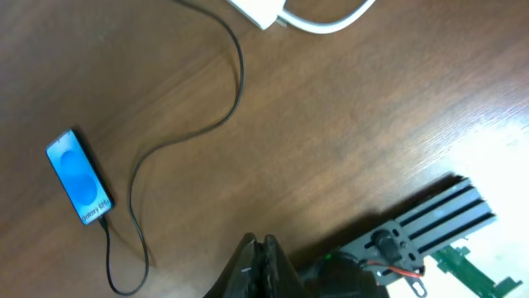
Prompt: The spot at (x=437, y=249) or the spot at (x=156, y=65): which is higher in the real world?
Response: It's the spot at (x=437, y=249).

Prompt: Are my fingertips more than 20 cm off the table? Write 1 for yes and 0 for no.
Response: 1

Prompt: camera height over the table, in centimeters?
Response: It's 38.9 cm up.

